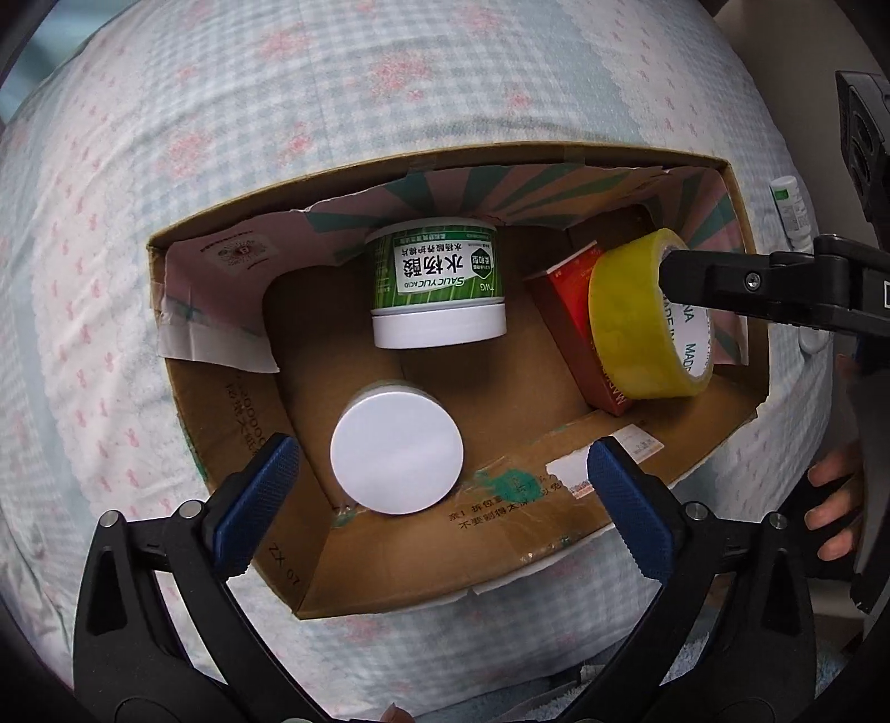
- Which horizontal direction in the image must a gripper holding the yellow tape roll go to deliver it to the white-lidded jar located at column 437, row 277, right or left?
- Left.
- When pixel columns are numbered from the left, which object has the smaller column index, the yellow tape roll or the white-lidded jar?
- The white-lidded jar.
